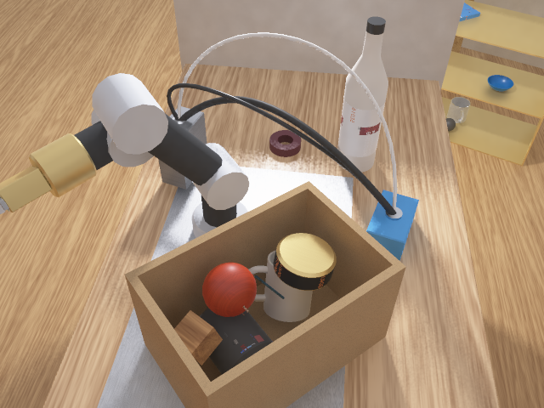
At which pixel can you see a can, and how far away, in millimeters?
(304, 261), 752 millimeters

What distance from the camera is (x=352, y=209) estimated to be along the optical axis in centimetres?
102.3

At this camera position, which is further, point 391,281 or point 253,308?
point 253,308

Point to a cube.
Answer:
[198, 337]

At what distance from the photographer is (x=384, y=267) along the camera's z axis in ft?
2.407

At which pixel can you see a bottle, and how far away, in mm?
(359,102), 981 mm

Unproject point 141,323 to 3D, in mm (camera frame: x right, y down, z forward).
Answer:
(-179, 164, 759)

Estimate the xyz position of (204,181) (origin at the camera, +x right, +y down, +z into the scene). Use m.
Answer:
(-0.104, -0.035, 0.850)

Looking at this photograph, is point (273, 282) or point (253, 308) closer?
point (273, 282)

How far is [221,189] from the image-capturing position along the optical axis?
85.9 centimetres

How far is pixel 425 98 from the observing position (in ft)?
4.196

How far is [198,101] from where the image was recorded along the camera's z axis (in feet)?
4.134

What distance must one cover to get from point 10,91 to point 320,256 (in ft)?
7.635

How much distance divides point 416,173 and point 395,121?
17.0cm

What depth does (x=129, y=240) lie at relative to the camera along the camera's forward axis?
0.965m

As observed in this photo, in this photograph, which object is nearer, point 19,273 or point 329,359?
point 329,359

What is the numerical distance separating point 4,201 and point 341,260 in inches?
18.37

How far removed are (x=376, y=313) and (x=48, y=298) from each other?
1.354 metres

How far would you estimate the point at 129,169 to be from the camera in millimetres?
2223

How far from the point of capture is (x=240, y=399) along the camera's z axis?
0.647m
